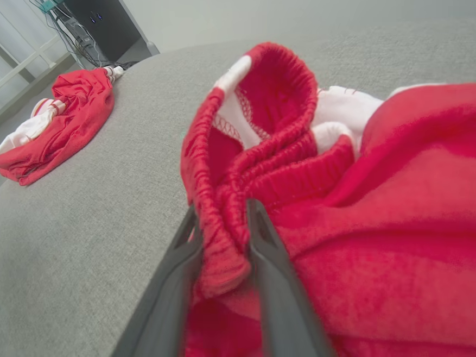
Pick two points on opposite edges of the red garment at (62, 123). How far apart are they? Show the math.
Real size ≈ 20.3 cm
Opposite edges: (18, 181), (104, 69)
Size in the image = √((104 - 18)² + (181 - 69)²) = 141 px
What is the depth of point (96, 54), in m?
1.856
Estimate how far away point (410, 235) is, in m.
0.074
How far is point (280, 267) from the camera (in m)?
0.067
